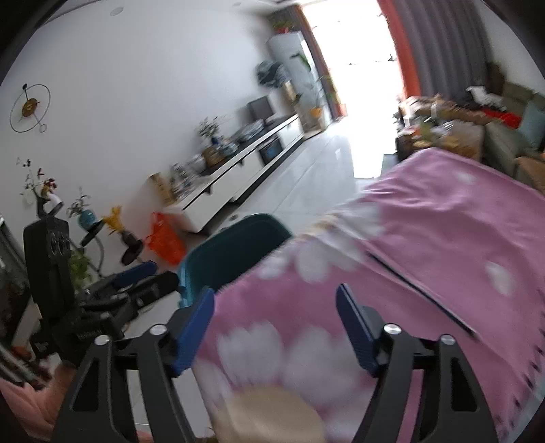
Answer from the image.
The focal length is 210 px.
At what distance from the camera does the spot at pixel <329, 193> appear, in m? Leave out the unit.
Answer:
1.55
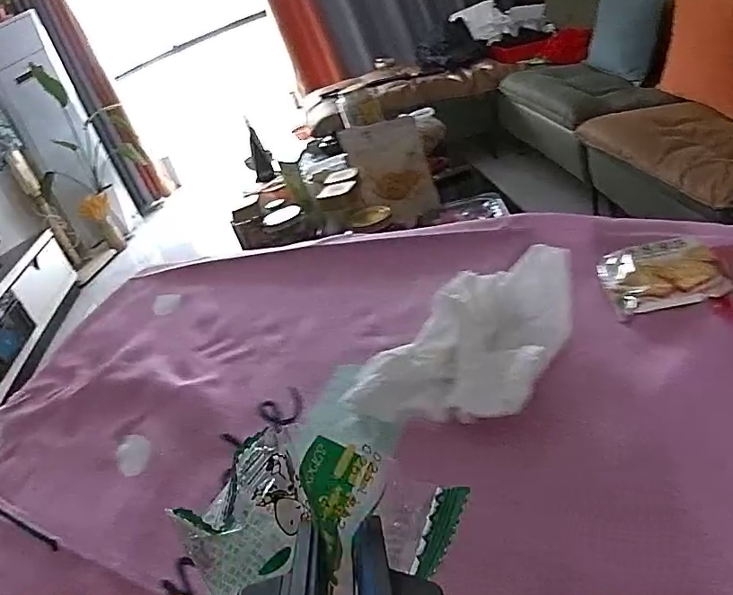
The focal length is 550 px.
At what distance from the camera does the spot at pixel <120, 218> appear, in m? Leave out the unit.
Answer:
3.08
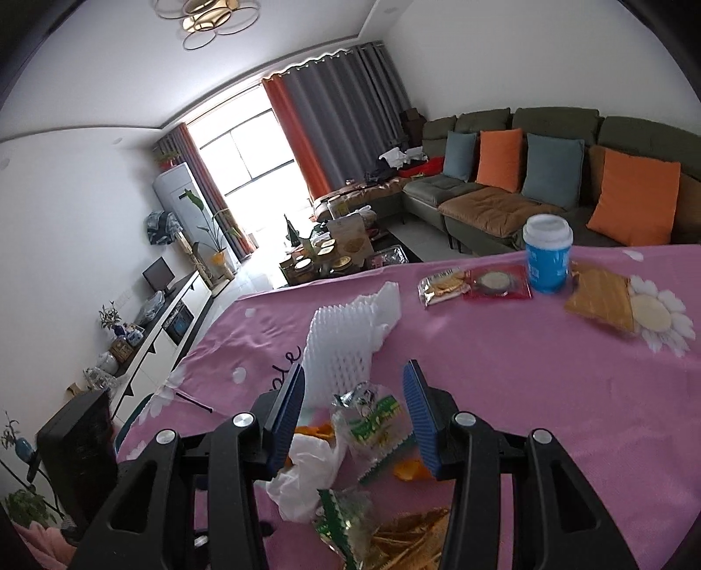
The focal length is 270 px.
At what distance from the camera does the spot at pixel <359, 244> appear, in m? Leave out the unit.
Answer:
1.12
